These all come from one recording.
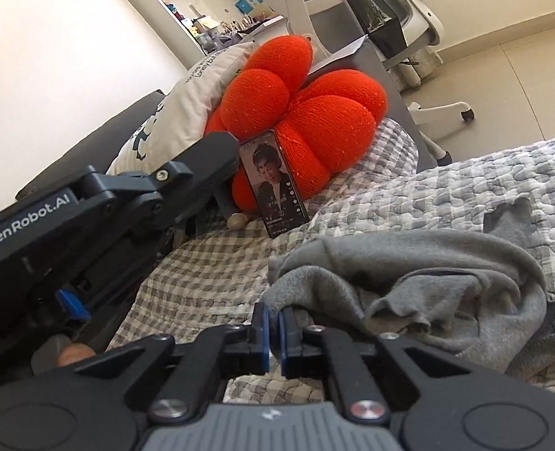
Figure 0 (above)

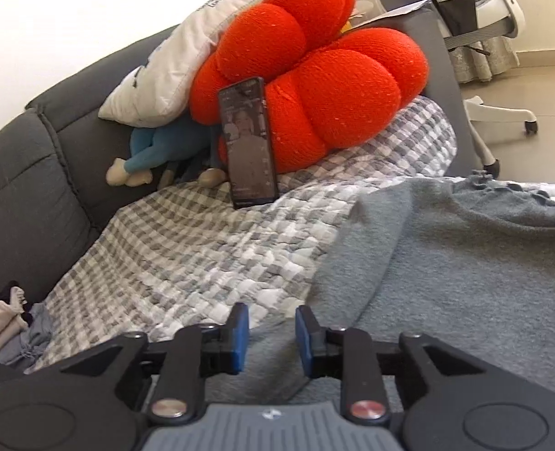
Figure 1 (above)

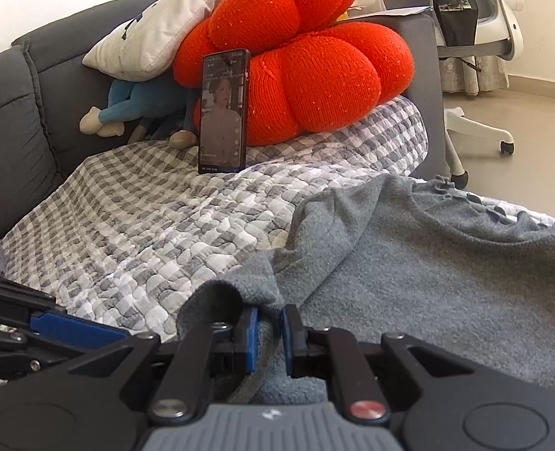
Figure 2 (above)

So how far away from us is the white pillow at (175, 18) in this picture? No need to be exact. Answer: 0.44 m.
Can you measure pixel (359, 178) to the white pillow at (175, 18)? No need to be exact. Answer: 0.39 m.
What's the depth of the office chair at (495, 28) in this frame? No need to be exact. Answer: 0.65 m.
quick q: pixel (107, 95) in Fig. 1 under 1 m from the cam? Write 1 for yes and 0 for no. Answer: 1
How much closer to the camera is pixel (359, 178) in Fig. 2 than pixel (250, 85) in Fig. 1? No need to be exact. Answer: 0.07 m.
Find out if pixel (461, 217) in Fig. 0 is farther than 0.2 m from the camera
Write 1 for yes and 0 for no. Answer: 1
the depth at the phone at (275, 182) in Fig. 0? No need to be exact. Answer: 0.52 m.
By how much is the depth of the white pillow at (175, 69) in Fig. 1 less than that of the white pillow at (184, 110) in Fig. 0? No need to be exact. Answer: 0.14 m.
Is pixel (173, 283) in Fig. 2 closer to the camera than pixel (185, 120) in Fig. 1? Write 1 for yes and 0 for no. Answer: 1
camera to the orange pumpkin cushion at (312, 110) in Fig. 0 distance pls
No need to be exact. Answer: 0.52 m.
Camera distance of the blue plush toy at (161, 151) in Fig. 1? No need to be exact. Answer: 0.63 m.
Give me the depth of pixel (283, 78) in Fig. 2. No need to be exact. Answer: 0.39 m.
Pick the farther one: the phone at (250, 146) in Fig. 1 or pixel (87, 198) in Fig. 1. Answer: Pixel (87, 198) in Fig. 1.
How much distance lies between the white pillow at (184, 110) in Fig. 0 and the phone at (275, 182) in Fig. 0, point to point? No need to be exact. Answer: 0.25 m.
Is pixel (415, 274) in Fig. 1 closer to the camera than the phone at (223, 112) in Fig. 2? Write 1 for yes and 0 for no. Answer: 1
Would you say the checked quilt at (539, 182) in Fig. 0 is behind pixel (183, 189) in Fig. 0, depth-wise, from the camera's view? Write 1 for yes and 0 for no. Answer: 1
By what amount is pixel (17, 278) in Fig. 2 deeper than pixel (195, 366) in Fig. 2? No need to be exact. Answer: 0.29 m.
